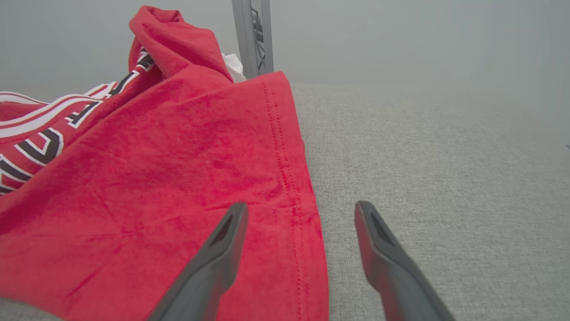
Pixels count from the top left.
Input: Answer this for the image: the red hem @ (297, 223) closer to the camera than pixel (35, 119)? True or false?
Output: true
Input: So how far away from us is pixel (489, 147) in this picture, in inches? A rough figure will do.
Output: Approximately 9 inches.
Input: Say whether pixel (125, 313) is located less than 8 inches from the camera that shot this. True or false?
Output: true
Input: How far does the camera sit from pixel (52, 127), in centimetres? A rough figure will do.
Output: The camera is 18 centimetres from pixel (52, 127).
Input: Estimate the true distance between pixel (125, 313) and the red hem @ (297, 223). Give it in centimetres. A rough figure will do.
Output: About 9 centimetres apart.
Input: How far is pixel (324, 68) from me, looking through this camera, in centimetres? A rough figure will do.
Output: 61 centimetres, roughly.
